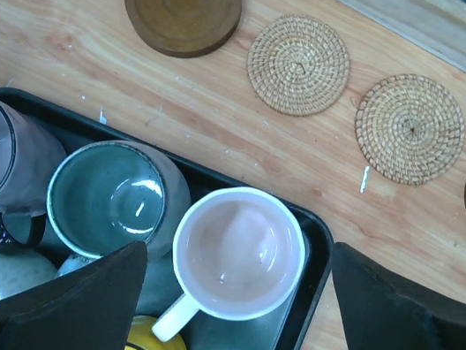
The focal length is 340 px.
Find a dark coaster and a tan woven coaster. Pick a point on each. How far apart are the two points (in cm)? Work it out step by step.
Dark coaster: at (179, 26), depth ≈ 31.7 cm
Tan woven coaster: at (299, 57), depth ≈ 32.5 cm
Gap in the image plane ≈ 11.6 cm
Depth gap = 32.5 − 31.7 = 0.8 cm
Distance = √(gap in the image plane² + depth gap²) = √(11.6² + 0.8²) = 11.6 cm
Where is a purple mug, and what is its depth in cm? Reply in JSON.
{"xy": [17, 155], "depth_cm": 22.4}
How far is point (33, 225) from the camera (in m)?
0.281
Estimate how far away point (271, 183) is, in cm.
32.2
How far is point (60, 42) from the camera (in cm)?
32.1
